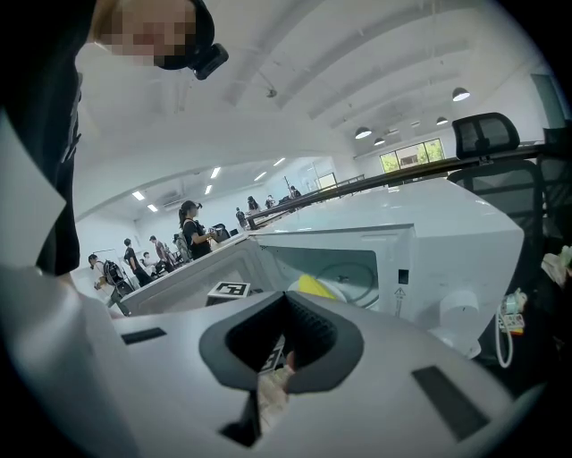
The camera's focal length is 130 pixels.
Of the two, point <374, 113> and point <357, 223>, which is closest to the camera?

Point <357, 223>

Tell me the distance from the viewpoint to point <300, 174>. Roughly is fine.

Roughly 5.0 m

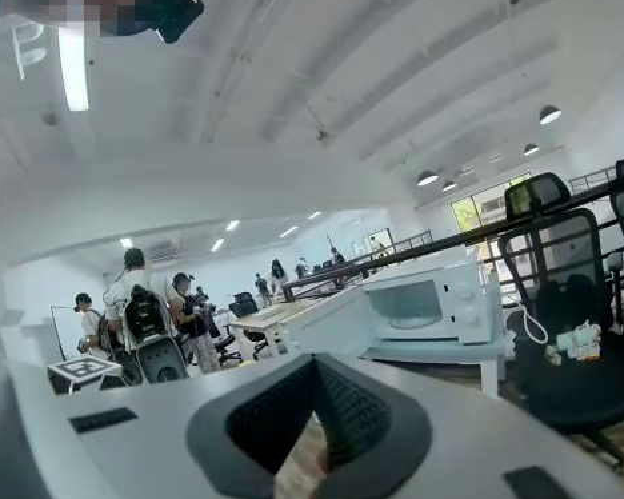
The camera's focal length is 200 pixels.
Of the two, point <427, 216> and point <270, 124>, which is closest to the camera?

Point <270, 124>

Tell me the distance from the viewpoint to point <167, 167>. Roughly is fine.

Roughly 2.4 m

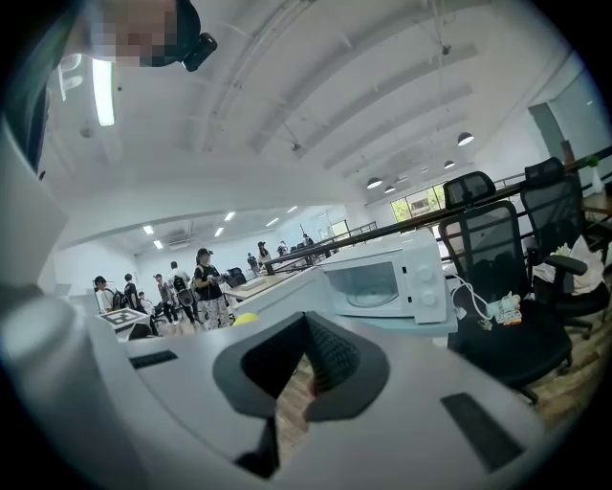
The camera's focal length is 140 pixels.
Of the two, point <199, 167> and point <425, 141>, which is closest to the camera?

Point <199, 167>

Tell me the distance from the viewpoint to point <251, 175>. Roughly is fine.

Roughly 3.0 m

